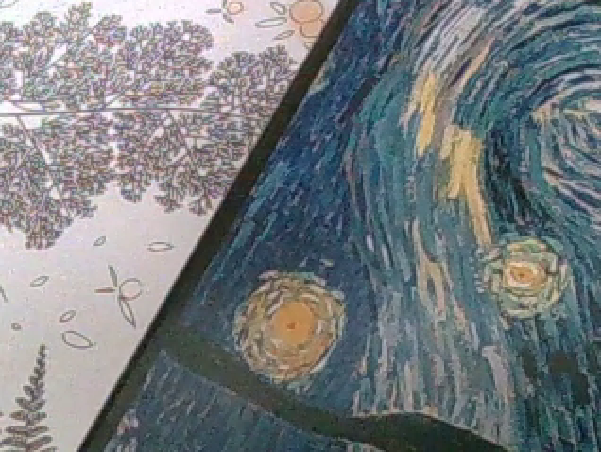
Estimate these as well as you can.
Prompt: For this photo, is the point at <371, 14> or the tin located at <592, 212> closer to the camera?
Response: tin located at <592, 212>

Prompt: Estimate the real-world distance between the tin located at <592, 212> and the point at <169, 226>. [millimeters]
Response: 142

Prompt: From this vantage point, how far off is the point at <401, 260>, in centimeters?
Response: 11.3

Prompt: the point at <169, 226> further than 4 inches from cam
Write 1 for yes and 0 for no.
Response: 1

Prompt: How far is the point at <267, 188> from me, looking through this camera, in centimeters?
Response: 12.4

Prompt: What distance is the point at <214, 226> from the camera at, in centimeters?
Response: 12.3

